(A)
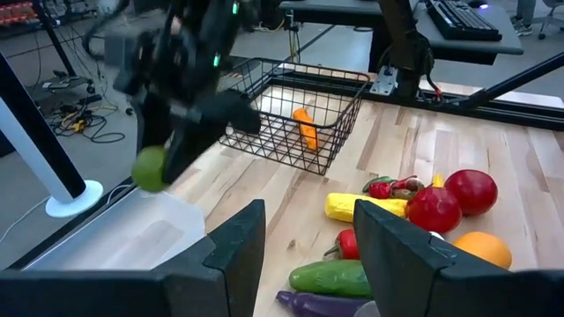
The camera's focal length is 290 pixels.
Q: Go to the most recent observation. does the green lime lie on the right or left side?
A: left
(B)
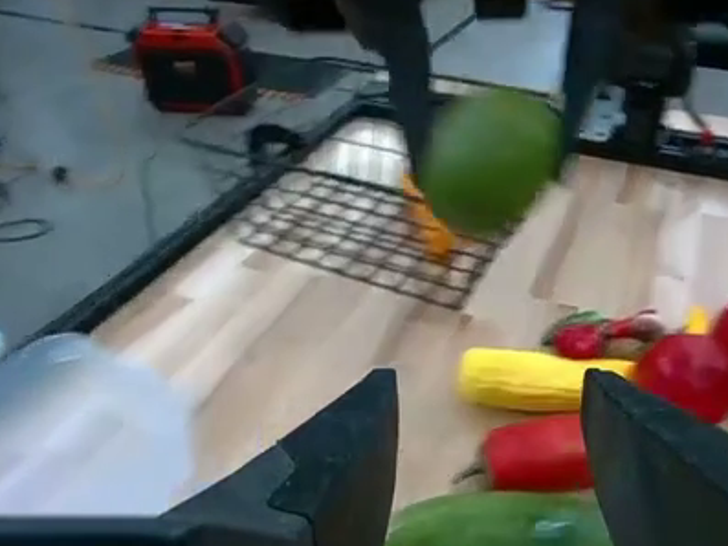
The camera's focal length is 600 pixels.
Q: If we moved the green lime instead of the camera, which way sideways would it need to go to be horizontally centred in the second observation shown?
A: left
